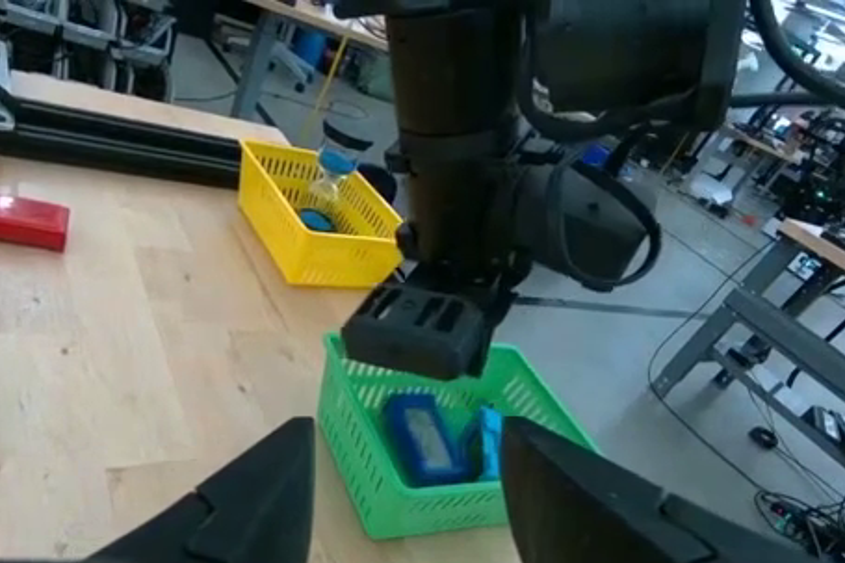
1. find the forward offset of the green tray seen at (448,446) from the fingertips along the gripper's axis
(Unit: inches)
It's 8.7 inches.
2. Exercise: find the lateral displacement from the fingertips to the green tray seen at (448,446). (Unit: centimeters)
5.0 centimeters right, approximately.
